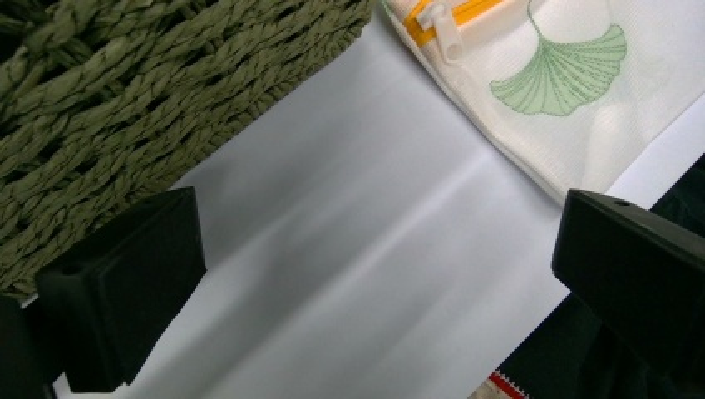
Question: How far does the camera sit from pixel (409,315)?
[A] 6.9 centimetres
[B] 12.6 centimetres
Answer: B

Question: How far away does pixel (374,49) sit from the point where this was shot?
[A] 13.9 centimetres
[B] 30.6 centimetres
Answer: A

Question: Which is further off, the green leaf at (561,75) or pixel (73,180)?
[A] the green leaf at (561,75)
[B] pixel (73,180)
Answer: A

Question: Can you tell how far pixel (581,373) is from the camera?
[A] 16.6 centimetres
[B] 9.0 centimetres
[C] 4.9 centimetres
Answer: A

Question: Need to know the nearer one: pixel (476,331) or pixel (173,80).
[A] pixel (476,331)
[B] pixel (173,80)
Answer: B

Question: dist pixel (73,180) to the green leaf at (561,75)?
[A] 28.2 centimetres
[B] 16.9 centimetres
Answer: B

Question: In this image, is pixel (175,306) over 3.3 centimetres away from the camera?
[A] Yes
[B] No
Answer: A

